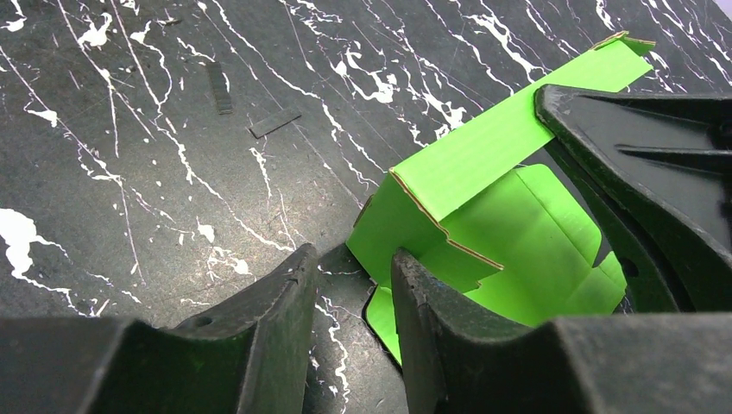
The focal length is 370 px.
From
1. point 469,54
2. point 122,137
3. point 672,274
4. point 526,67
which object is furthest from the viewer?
point 526,67

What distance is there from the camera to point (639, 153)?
0.456ft

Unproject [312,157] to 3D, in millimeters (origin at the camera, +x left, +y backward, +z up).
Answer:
(25, -199, 28)

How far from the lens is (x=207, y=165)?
0.177 m

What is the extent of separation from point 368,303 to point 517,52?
235 mm

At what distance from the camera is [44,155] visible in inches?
6.05

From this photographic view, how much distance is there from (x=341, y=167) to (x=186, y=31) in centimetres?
10.8

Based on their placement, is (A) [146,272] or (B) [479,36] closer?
(A) [146,272]

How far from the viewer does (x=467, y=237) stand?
0.714 ft

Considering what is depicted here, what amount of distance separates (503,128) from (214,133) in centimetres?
13.3

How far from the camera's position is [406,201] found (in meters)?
0.127

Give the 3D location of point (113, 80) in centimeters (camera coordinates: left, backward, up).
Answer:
(11.5, -17.3, 6.1)

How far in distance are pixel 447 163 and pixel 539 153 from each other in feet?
0.556

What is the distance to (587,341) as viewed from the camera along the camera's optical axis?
3.2 cm

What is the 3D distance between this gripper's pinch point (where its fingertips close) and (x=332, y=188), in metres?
0.058

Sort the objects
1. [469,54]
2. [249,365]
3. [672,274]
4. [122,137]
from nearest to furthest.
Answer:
[249,365]
[672,274]
[122,137]
[469,54]

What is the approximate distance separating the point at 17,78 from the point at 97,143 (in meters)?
0.042

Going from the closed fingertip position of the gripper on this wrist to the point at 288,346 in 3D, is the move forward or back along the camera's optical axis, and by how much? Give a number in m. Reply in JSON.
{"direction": "back", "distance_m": 0.056}

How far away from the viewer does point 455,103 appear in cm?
25.0

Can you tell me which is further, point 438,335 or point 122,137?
point 122,137

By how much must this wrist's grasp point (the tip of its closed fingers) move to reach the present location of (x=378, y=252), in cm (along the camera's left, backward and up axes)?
(-1.1, -1.5, -0.1)

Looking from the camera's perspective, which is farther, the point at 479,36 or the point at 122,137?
the point at 479,36

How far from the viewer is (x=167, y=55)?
7.34 inches

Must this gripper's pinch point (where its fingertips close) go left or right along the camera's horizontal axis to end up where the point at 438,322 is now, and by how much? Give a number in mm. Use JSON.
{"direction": "right", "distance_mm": 18}

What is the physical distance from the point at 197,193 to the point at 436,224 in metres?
0.112

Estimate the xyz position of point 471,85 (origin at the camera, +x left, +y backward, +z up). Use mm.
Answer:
(-79, -261, 88)

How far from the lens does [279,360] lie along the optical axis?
83mm
